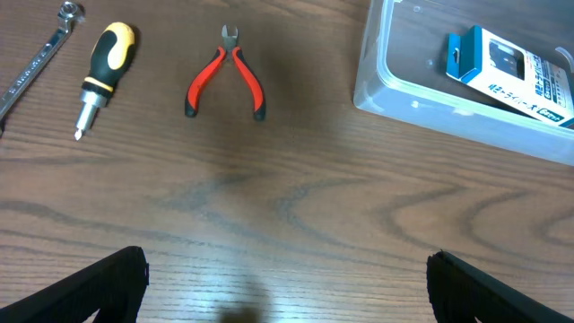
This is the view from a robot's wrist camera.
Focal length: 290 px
> Of the gripper's left or right sides in the wrist camera view, which one has the wrench @ column 70, row 13?
Left.
> Of the pliers @ column 230, row 48 or the wrench @ column 70, row 13, which one would someone be wrong to call the one on the right in this photo?
The wrench.
> In a swap of the yellow-handled screwdriver @ column 114, row 48 and the pliers @ column 230, row 48, is the pliers @ column 230, row 48's trip across the image toward the left or right?
Left.
> Would you agree or disagree that, from the camera's view, the yellow-handled screwdriver @ column 114, row 48 is not on the gripper's right?
Agree.
